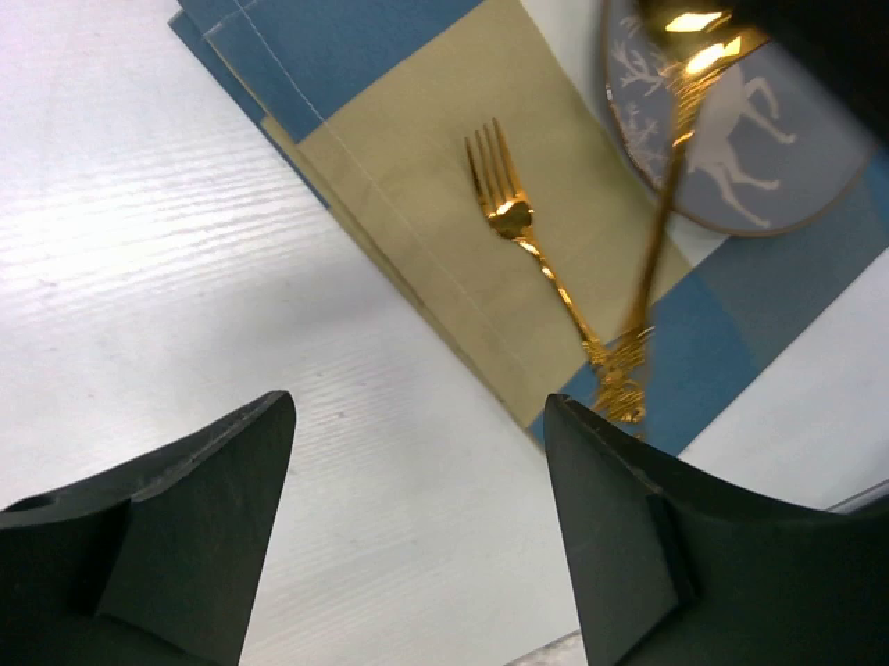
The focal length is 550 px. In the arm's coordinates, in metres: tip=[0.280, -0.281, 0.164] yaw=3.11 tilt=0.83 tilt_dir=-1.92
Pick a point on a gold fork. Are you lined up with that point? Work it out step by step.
Gold fork: at (504, 201)
Going straight down, the gripper lands at: (341, 347)
Gap right in the picture ≈ 0.087 m
Gap up in the picture ≈ 0.077 m
Picture right, in the arm's axes = (cos(yaw), sin(yaw)) = (cos(3.11), sin(3.11)) = (-1.000, 0.032)
Picture up, in the arm's axes = (-sin(yaw), cos(yaw)) = (-0.032, -1.000)
Move = gap right × picture right + gap up × picture up = 0.087 × (-1.000, 0.032) + 0.077 × (-0.032, -1.000) = (-0.089, -0.074) m
Goal = tip + move = (0.280, -0.281) + (-0.089, -0.074) = (0.191, -0.355) m
Length of the move = √((-0.089)² + (-0.074)²) = 0.116 m
Lined up (within 0.02 m)? 0.116 ≥ 0.02, so no
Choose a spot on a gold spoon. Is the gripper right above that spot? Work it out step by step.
Gold spoon: at (699, 33)
Going straight down, the gripper lands at: (341, 347)
Gap right in the picture ≈ 0.058 m
Gap up in the picture ≈ 0.092 m
Picture right, in the arm's axes = (cos(yaw), sin(yaw)) = (cos(3.11), sin(3.11)) = (-1.000, 0.032)
Picture up, in the arm's axes = (-sin(yaw), cos(yaw)) = (-0.032, -1.000)
Move = gap right × picture right + gap up × picture up = 0.058 × (-1.000, 0.032) + 0.092 × (-0.032, -1.000) = (-0.061, -0.090) m
Goal = tip + move = (0.280, -0.281) + (-0.061, -0.090) = (0.219, -0.371) m
Length of the move = √((-0.061)² + (-0.090)²) = 0.109 m
Lined up (within 0.02 m)? 0.109 ≥ 0.02, so no
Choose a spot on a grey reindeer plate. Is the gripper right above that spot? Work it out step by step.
Grey reindeer plate: at (775, 151)
Going straight down, the gripper lands at: (341, 347)
Gap right in the picture ≈ 0.265 m
Gap up in the picture ≈ 0.116 m
Picture right, in the arm's axes = (cos(yaw), sin(yaw)) = (cos(3.11), sin(3.11)) = (-1.000, 0.032)
Picture up, in the arm's axes = (-sin(yaw), cos(yaw)) = (-0.032, -1.000)
Move = gap right × picture right + gap up × picture up = 0.265 × (-1.000, 0.032) + 0.116 × (-0.032, -1.000) = (-0.269, -0.108) m
Goal = tip + move = (0.280, -0.281) + (-0.269, -0.108) = (0.011, -0.389) m
Length of the move = √((-0.269)² + (-0.108)²) = 0.290 m
Lined up (within 0.02 m)? 0.290 ≥ 0.02, so no
